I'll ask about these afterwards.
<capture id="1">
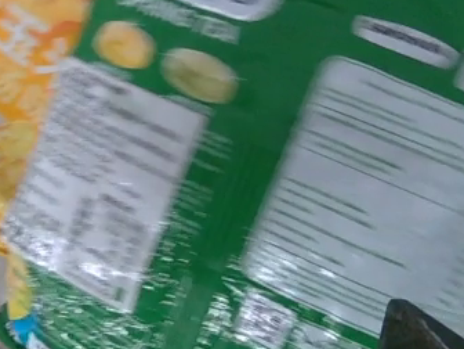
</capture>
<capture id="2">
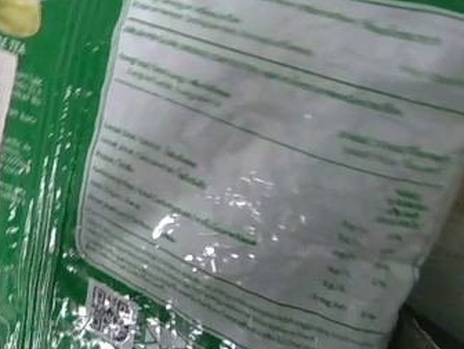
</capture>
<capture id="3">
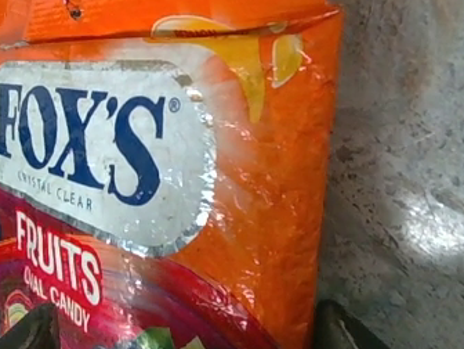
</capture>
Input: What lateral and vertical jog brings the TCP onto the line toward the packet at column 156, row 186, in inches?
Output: 0.2 inches left and 0.9 inches up, then it's aligned.
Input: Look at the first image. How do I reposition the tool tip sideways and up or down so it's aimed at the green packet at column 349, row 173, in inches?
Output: Approximately 1.5 inches right and 0.3 inches up.
